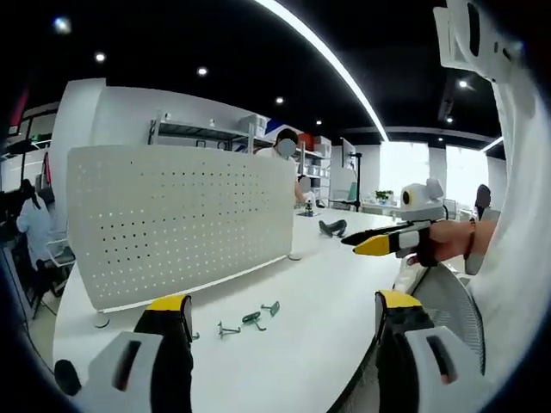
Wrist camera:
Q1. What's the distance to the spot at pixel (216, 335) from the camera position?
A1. 279 mm.

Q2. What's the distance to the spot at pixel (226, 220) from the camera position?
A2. 486 mm.

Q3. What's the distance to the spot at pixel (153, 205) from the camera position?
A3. 329 mm.

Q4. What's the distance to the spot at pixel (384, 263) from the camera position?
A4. 619 mm.

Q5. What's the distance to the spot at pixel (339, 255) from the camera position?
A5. 722 mm.

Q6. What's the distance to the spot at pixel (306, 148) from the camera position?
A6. 4709 mm.

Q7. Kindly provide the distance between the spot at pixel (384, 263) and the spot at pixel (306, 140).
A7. 4661 mm.

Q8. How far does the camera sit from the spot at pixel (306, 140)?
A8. 4740 mm.

